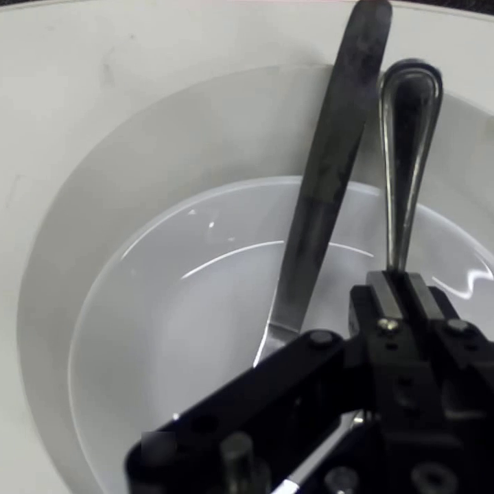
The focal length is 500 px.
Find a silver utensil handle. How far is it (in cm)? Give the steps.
Location: (410, 116)
Endpoints: (405, 266), (412, 59)
Size in the image = sqrt((412 - 405)^2 + (266 - 59)^2) = 207 px
Real size ≈ 6.6 cm
Depth = focal length * real size / size in the image = 500 * 6.6 / 207 = 15.9 cm
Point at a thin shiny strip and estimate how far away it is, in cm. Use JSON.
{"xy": [310, 230], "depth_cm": 17.2}
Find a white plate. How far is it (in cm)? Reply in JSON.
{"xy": [57, 254], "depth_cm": 20.2}
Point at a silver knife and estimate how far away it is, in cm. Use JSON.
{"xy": [320, 186], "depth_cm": 16.6}
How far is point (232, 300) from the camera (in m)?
0.207
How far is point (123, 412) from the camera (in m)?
0.218
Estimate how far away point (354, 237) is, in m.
0.187
